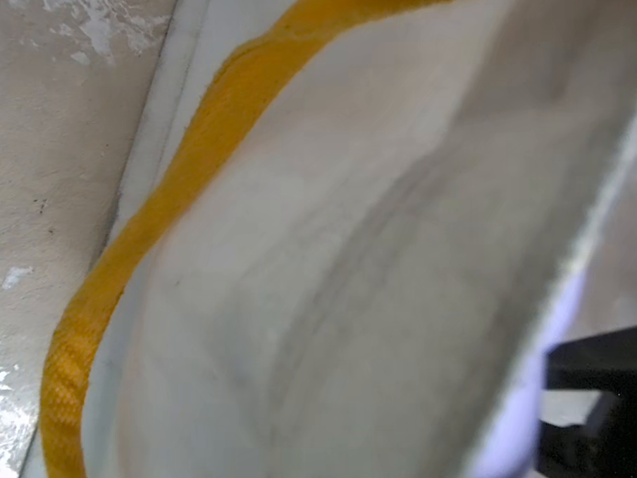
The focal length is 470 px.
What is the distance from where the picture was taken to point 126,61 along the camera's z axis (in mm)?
221

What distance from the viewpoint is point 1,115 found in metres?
0.20

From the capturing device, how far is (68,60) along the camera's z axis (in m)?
0.21

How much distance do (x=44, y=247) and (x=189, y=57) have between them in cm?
11.0

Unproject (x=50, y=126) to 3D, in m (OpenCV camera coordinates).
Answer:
(-0.122, -0.049, 0.210)

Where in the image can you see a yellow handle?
(235,77)

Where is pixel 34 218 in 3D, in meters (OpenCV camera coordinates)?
(-0.130, -0.010, 0.214)

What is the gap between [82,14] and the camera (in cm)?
20.7

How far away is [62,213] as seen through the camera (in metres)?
0.22

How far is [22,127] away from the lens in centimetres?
20.4

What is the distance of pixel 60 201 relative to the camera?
21.9 cm

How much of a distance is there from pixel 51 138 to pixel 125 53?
0.166 feet

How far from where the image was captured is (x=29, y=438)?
0.767 feet
